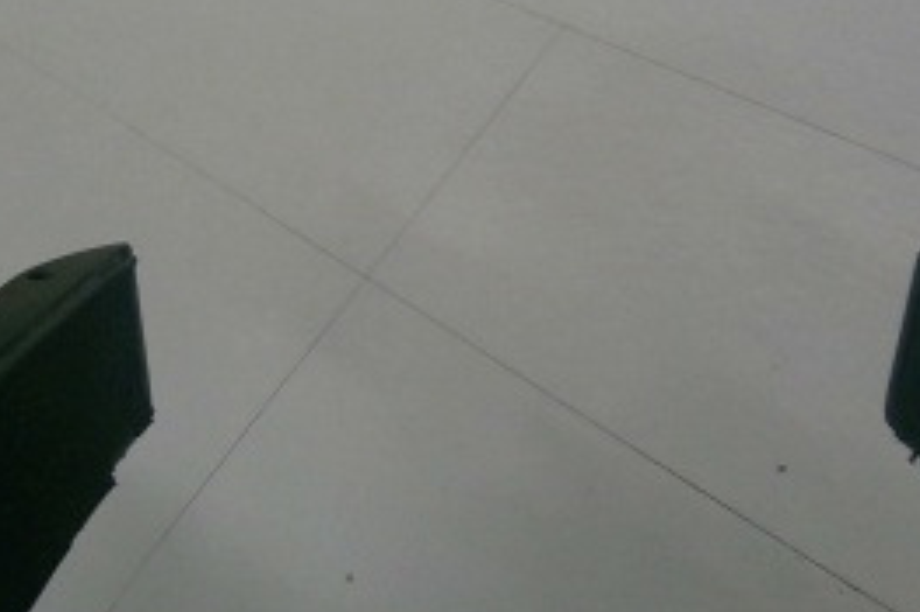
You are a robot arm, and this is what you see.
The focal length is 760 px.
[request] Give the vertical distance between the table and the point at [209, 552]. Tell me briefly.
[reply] Its height is 0.0 centimeters.
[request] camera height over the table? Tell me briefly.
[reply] The camera is at 17.2 centimeters.
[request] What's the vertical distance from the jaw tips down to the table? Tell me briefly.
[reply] The tips are 6.9 centimeters up.
